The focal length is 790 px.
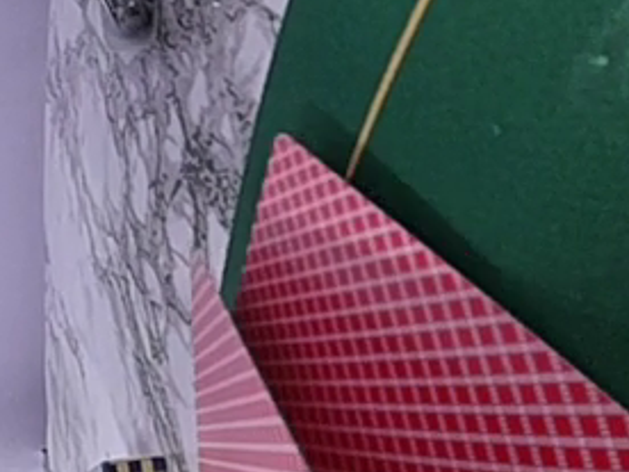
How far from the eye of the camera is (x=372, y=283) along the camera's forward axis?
0.10 meters

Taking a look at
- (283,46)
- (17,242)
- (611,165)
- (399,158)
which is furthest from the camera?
(17,242)

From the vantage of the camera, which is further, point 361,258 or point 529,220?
point 361,258

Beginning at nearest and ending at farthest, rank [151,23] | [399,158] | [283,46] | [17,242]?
[399,158] < [283,46] < [151,23] < [17,242]

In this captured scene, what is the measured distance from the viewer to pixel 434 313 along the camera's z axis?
0.09 meters

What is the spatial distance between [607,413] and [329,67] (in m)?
0.07

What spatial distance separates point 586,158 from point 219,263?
0.386 feet

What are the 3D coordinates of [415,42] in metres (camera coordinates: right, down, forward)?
(0.013, -0.025, 0.097)

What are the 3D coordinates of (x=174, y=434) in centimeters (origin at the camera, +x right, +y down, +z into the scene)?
(-4.1, 5.9, 22.5)

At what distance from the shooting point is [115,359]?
304 mm

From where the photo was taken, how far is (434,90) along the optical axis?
95 millimetres

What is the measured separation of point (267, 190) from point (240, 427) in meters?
0.04

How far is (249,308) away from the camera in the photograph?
136 millimetres

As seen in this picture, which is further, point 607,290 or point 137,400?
point 137,400

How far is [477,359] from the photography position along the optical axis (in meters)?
0.08

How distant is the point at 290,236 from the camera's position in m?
0.12

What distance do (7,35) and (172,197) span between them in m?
0.37

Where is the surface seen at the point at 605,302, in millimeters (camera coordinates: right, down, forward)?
(27, 6, 70)

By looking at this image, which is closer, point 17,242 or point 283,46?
point 283,46

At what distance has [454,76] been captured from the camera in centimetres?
9.0

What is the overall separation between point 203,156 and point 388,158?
90 mm

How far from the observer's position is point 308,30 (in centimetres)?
12.6
